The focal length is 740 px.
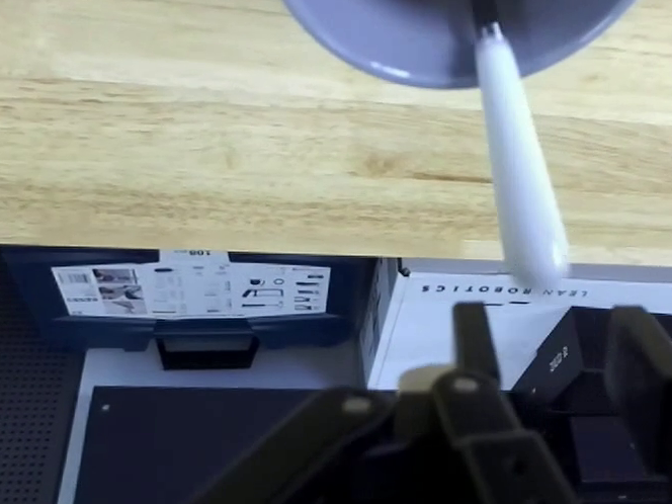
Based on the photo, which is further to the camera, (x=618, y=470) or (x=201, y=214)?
(x=618, y=470)

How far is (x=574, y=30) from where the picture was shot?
0.161 m

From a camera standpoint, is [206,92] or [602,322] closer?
[206,92]

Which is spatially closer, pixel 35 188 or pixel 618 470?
pixel 35 188

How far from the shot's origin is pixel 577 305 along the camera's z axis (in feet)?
2.481

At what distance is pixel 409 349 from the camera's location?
83.2cm

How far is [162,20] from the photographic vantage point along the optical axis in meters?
0.312

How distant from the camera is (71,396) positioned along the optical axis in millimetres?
941

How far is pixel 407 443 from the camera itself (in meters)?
0.118

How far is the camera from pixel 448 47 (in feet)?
0.578

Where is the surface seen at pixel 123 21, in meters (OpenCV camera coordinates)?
(-0.084, -0.093, 0.313)

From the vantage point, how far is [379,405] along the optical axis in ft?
0.392

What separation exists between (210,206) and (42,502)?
24.03 inches

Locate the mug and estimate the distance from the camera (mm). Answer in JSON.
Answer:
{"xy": [340, 9], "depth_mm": 169}

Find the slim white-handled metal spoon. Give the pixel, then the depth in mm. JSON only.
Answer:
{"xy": [519, 163], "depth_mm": 136}

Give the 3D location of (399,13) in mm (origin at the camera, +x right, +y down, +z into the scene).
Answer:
(16, -58, 180)

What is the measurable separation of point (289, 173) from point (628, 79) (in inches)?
6.80

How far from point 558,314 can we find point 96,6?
59.5 centimetres

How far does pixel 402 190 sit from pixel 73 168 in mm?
164
